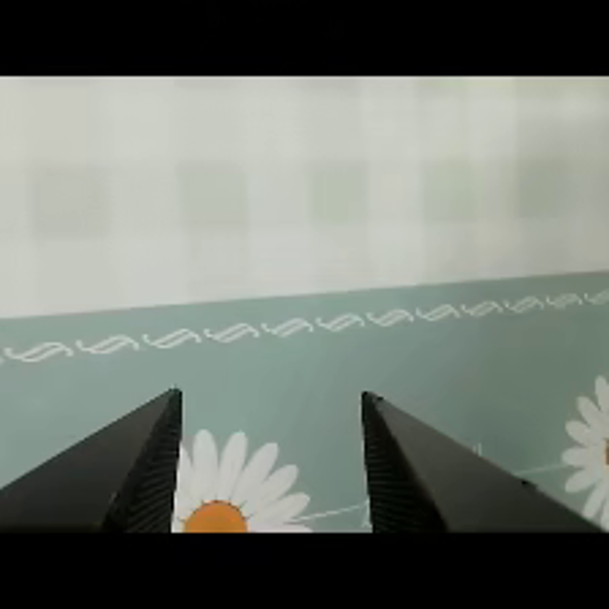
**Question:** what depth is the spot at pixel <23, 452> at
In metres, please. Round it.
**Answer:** About 0.34 m

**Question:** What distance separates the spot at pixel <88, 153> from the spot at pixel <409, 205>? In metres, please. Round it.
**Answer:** About 0.20 m

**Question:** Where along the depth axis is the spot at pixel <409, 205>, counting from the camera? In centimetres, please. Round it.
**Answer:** About 42 cm

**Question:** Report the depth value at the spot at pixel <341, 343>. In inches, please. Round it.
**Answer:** About 16 in

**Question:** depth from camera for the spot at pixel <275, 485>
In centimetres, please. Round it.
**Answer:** About 39 cm

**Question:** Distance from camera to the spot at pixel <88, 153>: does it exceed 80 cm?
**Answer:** Nope

